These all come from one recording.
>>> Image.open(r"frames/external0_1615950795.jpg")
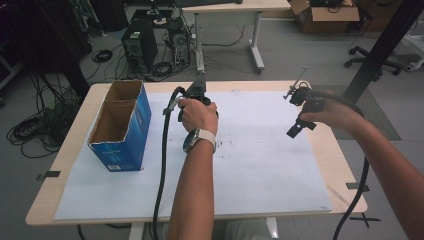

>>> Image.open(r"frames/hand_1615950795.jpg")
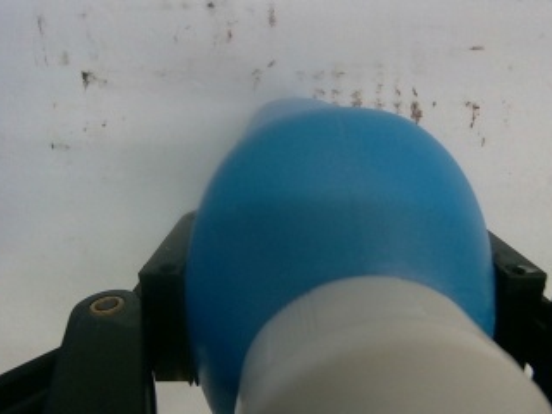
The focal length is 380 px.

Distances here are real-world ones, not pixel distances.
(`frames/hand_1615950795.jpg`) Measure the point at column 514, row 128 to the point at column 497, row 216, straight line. 5.3 centimetres
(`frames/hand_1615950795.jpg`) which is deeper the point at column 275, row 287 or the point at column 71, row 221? the point at column 71, row 221
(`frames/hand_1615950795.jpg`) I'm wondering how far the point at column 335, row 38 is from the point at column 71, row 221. 18.2 centimetres
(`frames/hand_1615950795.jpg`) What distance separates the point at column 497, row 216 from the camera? 22.6 centimetres
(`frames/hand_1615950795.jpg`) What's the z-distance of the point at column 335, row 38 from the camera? 19.8 centimetres
